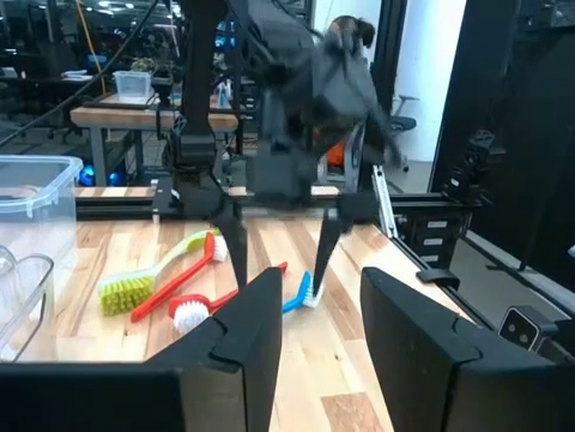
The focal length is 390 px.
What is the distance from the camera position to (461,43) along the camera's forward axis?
2.641m

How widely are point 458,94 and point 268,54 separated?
9.028 ft

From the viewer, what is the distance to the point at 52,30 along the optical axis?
3.507 meters

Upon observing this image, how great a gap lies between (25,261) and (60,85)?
3.934 meters

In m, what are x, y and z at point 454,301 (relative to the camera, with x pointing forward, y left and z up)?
(0.532, -0.231, -0.118)

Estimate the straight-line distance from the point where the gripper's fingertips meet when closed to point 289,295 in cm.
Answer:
41.8

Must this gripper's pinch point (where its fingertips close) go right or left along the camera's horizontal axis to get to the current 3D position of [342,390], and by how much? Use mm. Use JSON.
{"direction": "right", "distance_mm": 42}

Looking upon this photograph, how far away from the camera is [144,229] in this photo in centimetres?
67.2

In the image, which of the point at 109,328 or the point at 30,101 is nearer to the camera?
the point at 109,328

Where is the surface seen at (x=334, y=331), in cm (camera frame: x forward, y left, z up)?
(45.4, -5.5, -13.6)

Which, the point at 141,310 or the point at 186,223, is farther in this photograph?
the point at 186,223

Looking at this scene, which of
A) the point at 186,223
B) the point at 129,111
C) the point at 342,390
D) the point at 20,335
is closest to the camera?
the point at 20,335

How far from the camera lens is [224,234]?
381mm

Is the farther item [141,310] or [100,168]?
[100,168]

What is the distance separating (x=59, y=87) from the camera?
3.591 metres

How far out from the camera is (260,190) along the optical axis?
368 mm

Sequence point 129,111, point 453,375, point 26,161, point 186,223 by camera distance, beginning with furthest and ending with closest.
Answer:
point 129,111
point 186,223
point 26,161
point 453,375

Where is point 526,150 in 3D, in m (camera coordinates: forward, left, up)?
(2.256, -1.399, 0.382)

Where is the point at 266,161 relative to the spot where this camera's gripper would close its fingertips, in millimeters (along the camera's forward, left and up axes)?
(246, 30, 70)

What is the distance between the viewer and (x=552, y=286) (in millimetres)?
2116

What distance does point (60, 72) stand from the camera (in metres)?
3.582

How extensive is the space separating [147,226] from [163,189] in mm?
142

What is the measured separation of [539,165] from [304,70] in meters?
2.349

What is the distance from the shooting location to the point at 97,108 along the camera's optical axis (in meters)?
1.875

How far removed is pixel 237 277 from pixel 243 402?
1.110 feet

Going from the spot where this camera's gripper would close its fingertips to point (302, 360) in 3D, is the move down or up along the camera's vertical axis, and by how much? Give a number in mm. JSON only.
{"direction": "down", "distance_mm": 133}

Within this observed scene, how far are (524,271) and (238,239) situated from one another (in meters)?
2.382
